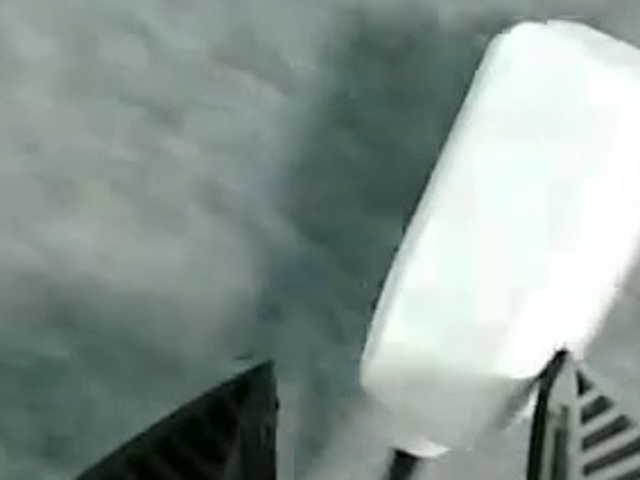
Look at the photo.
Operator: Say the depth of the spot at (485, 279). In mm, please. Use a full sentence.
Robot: The spot at (485, 279) lies at roughly 123 millimetres from the camera.
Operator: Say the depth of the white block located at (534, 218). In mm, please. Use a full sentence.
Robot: The white block located at (534, 218) lies at roughly 119 millimetres from the camera.
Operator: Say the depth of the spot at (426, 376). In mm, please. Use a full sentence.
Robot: The spot at (426, 376) lies at roughly 128 millimetres from the camera.
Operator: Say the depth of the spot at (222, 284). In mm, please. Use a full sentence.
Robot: The spot at (222, 284) lies at roughly 142 millimetres from the camera.
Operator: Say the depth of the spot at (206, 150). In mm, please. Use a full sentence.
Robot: The spot at (206, 150) lies at roughly 134 millimetres from the camera.
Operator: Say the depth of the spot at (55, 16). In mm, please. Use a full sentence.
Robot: The spot at (55, 16) lies at roughly 128 millimetres from the camera.
